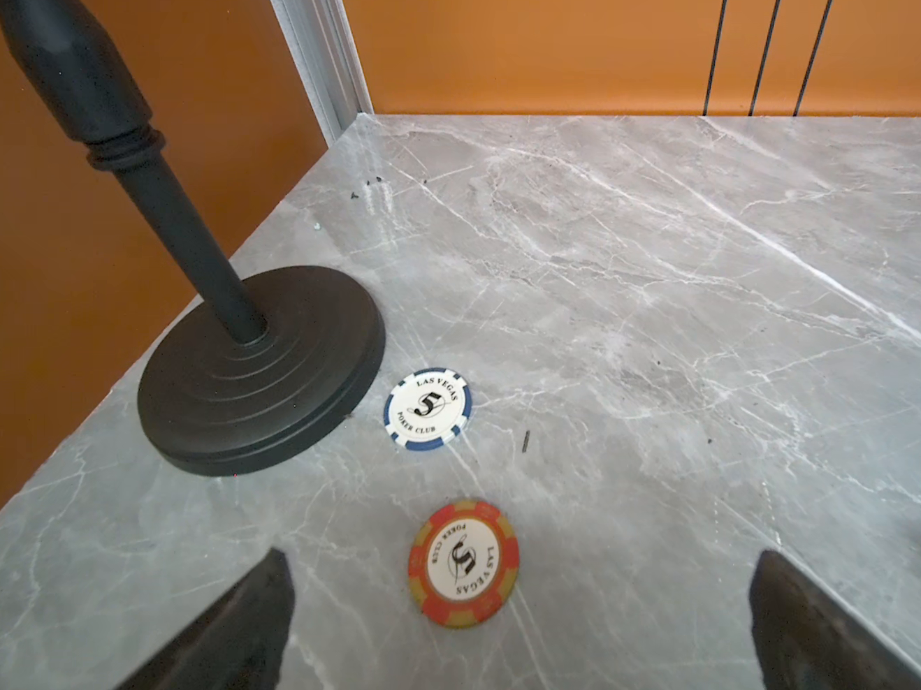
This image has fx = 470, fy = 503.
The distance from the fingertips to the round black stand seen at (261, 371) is 173 mm.
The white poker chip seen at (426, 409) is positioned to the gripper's left.
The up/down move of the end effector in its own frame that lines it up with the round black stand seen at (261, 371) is 33 mm down.
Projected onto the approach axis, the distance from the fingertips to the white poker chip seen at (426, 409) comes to 109 mm.
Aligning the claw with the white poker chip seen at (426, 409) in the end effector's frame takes 45 mm left and 45 mm down.
